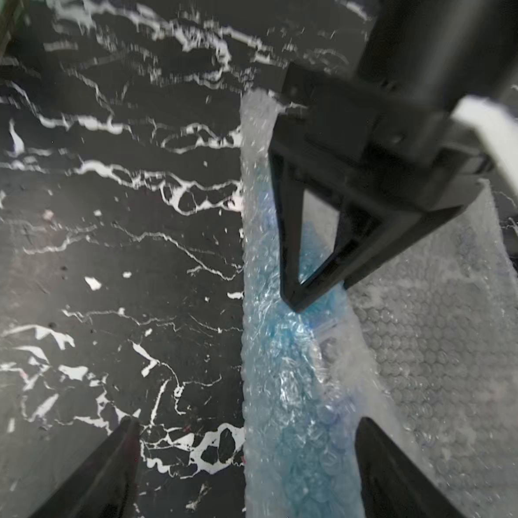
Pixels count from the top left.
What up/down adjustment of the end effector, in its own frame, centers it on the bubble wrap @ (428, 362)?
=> 3.6 in down
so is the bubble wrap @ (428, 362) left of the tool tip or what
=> no
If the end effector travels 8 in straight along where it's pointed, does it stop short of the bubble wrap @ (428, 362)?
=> no
